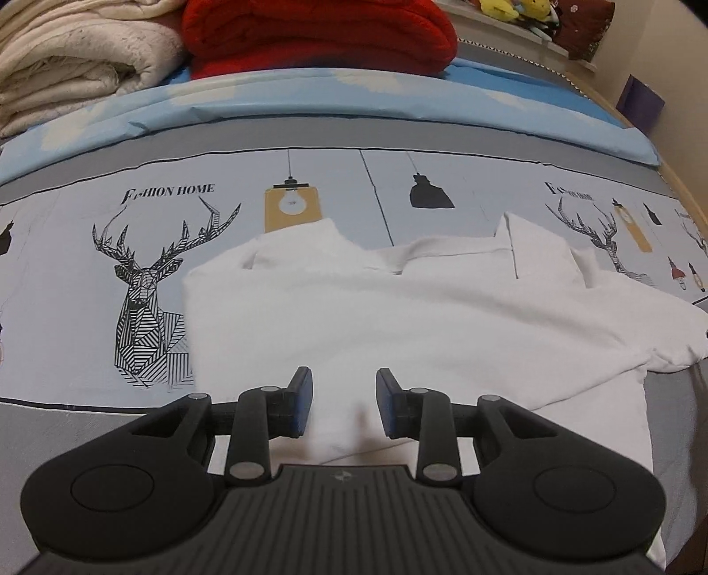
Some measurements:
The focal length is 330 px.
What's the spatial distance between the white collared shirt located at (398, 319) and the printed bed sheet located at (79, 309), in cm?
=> About 30.3 cm, straight-line.
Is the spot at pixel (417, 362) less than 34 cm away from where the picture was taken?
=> yes
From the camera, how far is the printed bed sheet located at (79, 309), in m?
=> I'd say 0.242 m.
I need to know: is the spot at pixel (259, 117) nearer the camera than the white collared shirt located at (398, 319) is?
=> no
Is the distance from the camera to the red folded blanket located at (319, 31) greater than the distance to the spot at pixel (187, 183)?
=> yes
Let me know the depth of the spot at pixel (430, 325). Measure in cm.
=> Looks like 27.8 cm.
